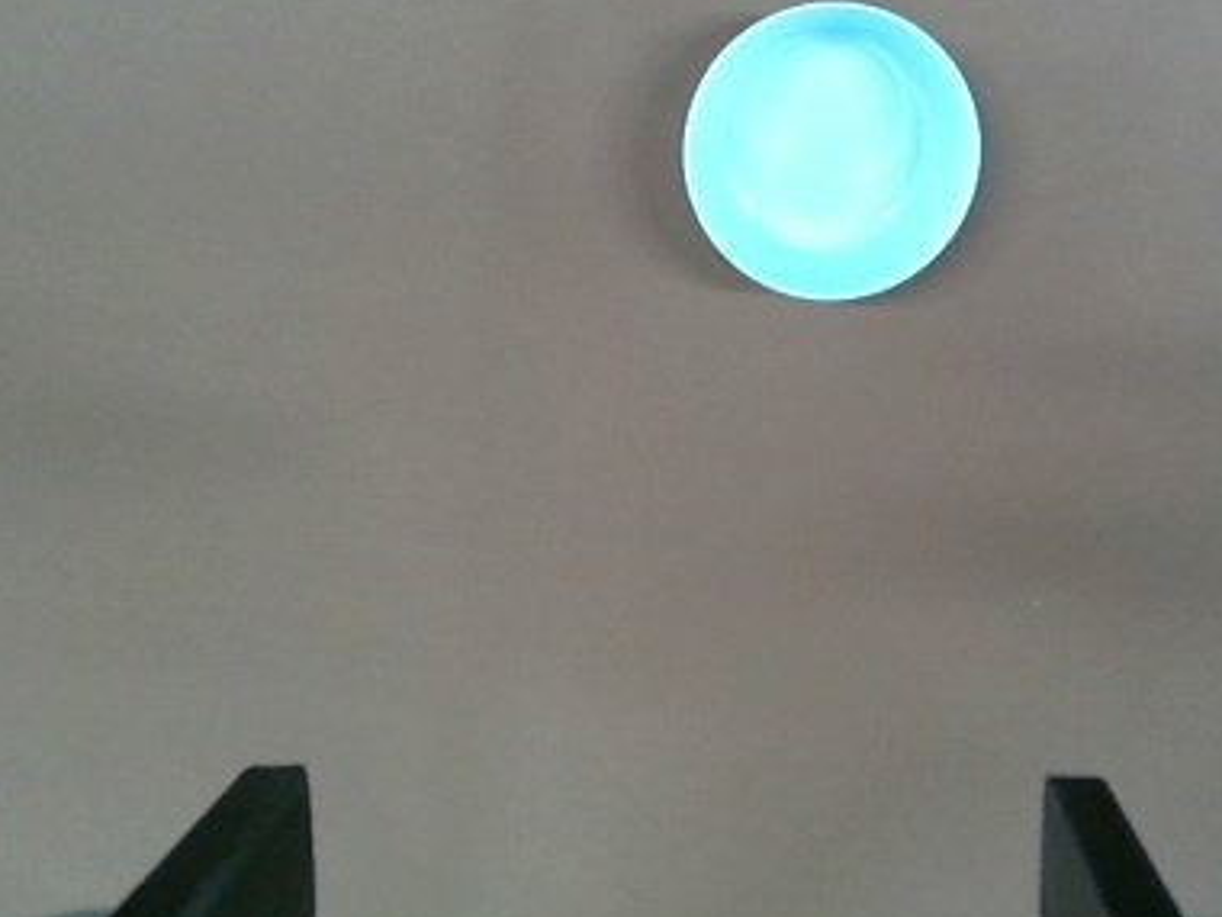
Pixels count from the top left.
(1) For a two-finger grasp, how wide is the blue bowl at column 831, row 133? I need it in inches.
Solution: 4.8 in
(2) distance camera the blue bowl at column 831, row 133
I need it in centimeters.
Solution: 53.4 cm
